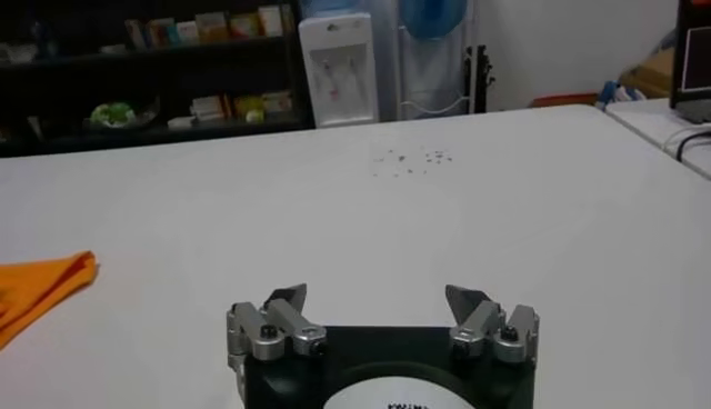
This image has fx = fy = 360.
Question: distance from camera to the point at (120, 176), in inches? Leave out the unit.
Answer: 23.8

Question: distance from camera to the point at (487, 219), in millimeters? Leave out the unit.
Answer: 391

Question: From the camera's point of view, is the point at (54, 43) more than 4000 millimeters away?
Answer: no

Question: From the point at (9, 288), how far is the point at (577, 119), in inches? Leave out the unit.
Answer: 30.8

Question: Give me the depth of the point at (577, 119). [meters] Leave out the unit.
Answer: 0.582

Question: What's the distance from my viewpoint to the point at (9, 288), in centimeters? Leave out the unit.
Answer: 38.3

